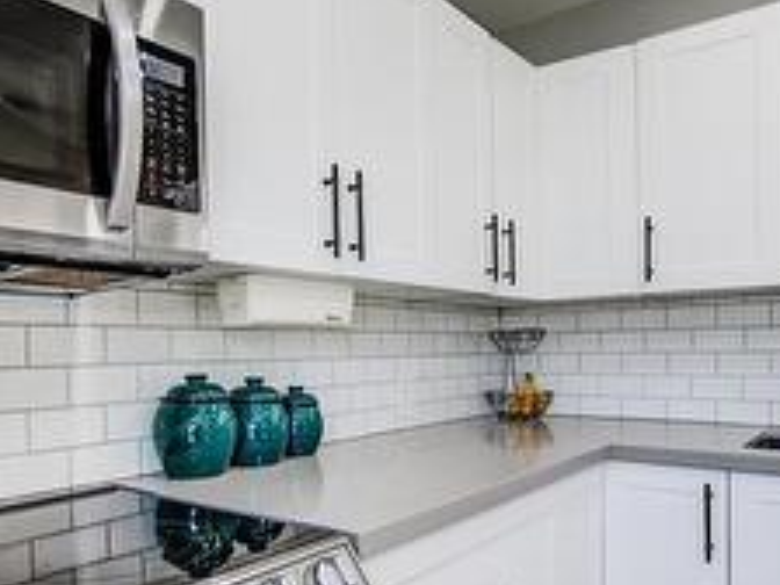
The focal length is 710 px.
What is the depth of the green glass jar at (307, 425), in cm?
174.2
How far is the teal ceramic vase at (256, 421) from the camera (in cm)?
160.0
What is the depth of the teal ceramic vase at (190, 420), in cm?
146.5
